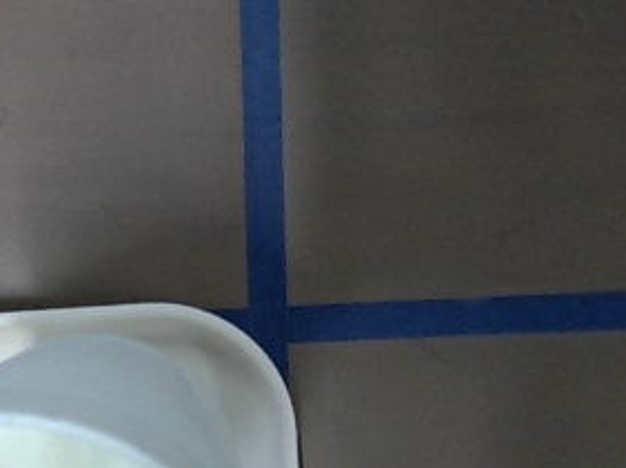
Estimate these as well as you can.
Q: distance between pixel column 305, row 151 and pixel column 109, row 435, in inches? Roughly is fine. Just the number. 5
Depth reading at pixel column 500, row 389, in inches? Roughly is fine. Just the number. 11
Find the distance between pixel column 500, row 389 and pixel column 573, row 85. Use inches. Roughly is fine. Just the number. 3
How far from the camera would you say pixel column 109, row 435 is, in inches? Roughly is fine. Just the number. 6
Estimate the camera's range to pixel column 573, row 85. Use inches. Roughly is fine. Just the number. 10
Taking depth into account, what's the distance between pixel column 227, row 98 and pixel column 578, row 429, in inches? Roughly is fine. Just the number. 5
